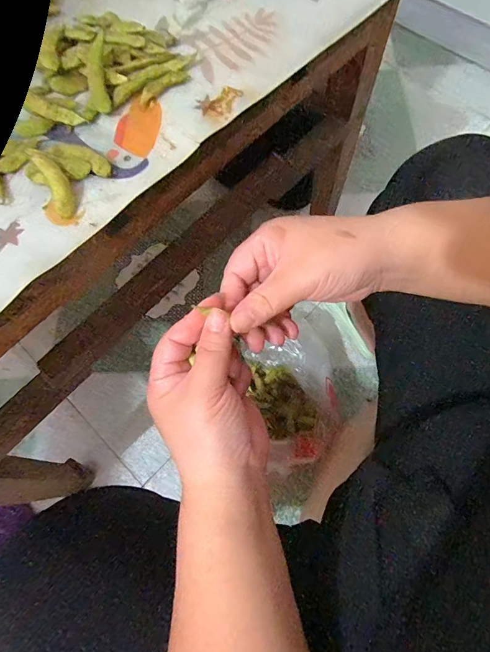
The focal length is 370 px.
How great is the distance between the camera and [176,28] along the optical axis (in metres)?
0.330

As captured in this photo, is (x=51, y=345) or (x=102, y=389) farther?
(x=102, y=389)

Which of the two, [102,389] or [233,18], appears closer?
[233,18]

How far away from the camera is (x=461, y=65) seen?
1020 mm

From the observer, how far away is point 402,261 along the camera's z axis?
23.0 cm

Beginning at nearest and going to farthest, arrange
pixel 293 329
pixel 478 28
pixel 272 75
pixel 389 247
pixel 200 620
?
1. pixel 200 620
2. pixel 389 247
3. pixel 293 329
4. pixel 272 75
5. pixel 478 28

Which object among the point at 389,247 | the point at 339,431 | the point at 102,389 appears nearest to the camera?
the point at 389,247

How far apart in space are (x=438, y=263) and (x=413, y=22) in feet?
3.764

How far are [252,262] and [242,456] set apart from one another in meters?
0.121

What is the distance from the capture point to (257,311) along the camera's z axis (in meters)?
0.227

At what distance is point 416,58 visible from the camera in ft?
3.402

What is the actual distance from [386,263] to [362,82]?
0.381 meters

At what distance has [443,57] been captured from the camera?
1.027m

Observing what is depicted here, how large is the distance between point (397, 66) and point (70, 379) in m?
1.193

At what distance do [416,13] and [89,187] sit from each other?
1173 mm

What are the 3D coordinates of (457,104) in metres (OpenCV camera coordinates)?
(0.600, -0.625, 1.054)

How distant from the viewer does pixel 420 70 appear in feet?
3.438

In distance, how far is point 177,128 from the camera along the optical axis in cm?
28.5

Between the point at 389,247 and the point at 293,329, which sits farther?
the point at 293,329

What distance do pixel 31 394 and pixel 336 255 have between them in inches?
13.46

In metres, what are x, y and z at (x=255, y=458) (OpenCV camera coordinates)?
(0.007, 0.082, 0.229)

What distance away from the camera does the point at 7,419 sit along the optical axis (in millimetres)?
374

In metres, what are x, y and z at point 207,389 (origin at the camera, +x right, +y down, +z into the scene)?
(-0.021, 0.037, 0.215)
